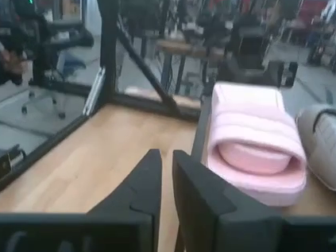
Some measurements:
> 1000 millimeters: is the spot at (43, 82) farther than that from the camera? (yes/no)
No.
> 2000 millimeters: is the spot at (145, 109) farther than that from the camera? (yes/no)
No.
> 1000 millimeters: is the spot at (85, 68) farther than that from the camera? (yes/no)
Yes.
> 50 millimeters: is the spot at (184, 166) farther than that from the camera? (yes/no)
Yes.
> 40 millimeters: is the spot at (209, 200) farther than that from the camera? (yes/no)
Yes.
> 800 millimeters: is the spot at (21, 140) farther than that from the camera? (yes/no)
Yes.
